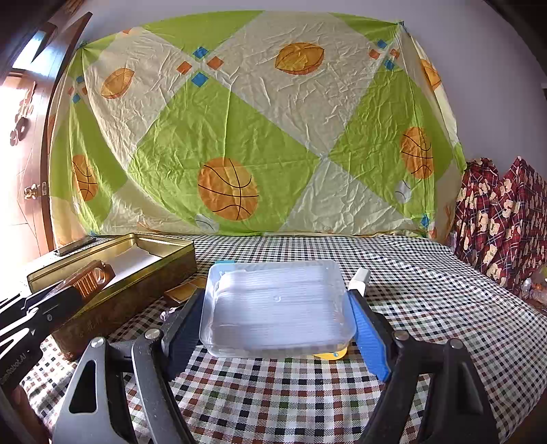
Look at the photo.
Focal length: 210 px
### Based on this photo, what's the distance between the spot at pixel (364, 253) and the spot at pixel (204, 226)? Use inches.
16.3 in

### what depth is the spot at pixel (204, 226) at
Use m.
0.551 m

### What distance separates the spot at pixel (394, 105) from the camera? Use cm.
45.5 cm

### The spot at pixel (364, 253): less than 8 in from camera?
nope

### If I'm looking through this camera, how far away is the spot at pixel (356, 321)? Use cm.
9.4 cm

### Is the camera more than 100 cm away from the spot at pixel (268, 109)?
nope

